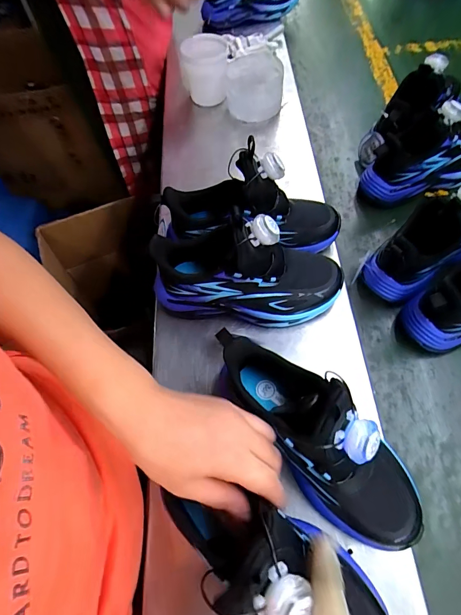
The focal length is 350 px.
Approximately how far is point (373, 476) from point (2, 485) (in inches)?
10.54

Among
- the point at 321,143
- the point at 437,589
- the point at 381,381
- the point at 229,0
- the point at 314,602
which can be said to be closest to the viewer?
the point at 314,602

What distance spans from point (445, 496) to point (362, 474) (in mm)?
123

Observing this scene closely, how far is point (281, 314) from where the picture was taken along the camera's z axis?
399 millimetres

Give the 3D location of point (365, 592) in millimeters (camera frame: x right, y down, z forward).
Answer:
(103, 218, 270)

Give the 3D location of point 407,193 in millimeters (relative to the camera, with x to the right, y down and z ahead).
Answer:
(256, -165, 513)

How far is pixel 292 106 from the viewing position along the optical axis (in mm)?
634

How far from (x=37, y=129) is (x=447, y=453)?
1.283m

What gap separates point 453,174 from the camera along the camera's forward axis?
51.1cm

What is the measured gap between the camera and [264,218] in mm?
332

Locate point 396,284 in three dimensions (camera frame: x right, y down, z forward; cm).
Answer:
(19.6, -2.7, 41.9)

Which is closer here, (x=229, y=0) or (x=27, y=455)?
(x=27, y=455)

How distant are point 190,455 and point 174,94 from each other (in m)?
0.634

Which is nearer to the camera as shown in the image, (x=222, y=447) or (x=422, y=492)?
(x=222, y=447)

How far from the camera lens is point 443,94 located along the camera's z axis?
0.506 m

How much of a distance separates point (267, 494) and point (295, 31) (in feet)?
2.892

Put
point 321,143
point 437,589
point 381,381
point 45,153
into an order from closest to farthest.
point 437,589 → point 381,381 → point 321,143 → point 45,153

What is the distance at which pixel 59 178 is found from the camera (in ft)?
3.985

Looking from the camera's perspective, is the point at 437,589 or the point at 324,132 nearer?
the point at 437,589

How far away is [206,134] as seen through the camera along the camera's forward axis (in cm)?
60.2

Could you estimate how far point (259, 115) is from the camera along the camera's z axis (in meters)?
0.588

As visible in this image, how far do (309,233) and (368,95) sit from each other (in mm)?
384

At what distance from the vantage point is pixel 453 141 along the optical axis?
471 millimetres
